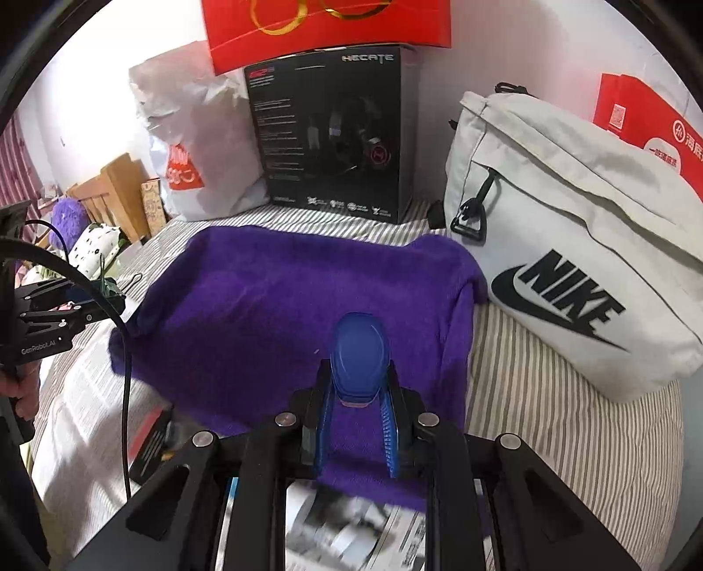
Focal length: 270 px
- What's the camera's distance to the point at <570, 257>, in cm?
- Its depth is about 15.8 centimetres.
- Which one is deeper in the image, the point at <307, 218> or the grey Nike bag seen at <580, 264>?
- the point at <307, 218>
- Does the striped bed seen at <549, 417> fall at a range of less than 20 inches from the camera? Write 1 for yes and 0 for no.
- 1
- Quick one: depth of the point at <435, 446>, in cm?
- 6.2 centimetres, roughly.
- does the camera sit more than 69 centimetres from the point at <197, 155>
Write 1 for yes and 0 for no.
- 0
